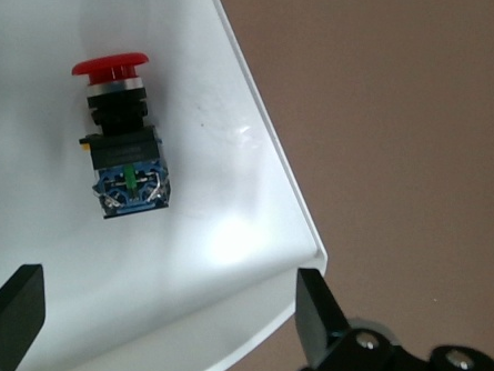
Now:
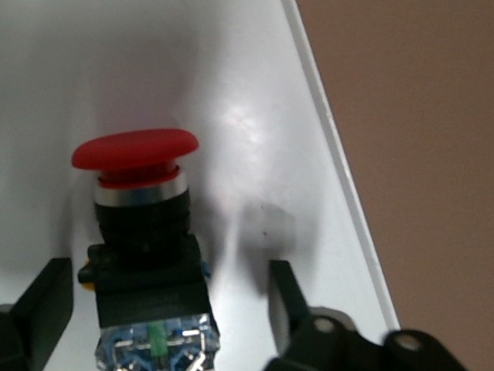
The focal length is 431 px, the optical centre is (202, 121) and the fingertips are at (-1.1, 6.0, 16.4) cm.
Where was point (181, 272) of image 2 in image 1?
[141, 135]
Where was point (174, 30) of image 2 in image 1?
out of view
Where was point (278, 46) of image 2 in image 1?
[201, 2]
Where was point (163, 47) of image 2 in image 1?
[128, 7]
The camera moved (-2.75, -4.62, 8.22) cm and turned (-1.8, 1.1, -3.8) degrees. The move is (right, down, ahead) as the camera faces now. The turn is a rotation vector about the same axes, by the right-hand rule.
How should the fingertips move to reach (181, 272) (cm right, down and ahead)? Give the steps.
Match in image 1: (141, 135)
Lens distortion: small
Without the rotation = (141, 135) rotated by (1.8, -1.1, 3.8) degrees = (132, 117)
Parallax in y = 117 - 272 = -155 px
Pixels from centre = 117 - 121 = -4 px
Depth = (focal length * move down - pixels from centre * move ahead) / parallax = (431 * (-4.62) - (-4) * 8.22) / (-155) = (-1991.22 - (-32.88)) / (-155) = -1958.34 / (-155) = 12.6 cm
Right of the camera = (x - centre x) * depth / focal length = (181 - 202) * 12.6 / 431 = -0.6 cm
Down from the camera = (y - centre y) * depth / focal length = (272 - 121) * 12.6 / 431 = 4.4 cm
Offset = (right, down, depth) - fingertips = (-0.6, 4.4, 12.6) - (-1.1, 6.0, 16.4) = (0.5, -1.6, -3.8) cm
Between the fingers? no
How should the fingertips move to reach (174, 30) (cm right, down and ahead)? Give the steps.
Match in image 1: out of view, so can't triangulate
Depth ~ 14.8 cm
Right of the camera = (x - centre x) * depth / focal length = (174 - 202) * 14.8 / 431 = -1.0 cm
Down from the camera = (y - centre y) * depth / focal length = (30 - 121) * 14.8 / 431 = -3.1 cm
Offset = (right, down, depth) - fingertips = (-1.0, -3.1, 14.8) - (-1.1, 6.0, 16.4) = (0.1, -9.1, -1.6) cm
Between the fingers? no
